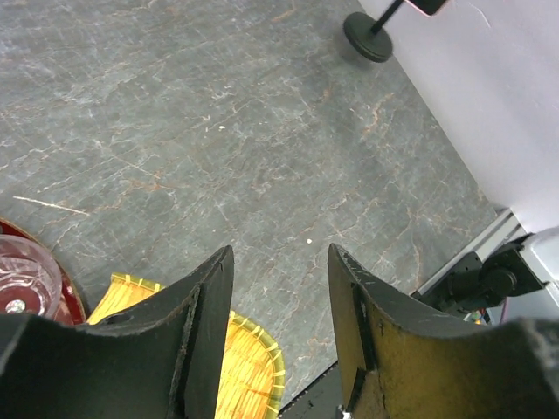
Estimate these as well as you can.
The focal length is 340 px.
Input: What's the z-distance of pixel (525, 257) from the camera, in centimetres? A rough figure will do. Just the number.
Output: 45
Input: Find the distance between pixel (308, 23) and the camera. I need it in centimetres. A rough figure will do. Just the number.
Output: 67
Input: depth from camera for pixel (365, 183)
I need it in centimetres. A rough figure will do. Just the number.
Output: 58
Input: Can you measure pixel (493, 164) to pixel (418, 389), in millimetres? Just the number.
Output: 819
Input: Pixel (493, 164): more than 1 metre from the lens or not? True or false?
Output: False
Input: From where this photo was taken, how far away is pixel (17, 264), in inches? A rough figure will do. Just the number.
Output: 11
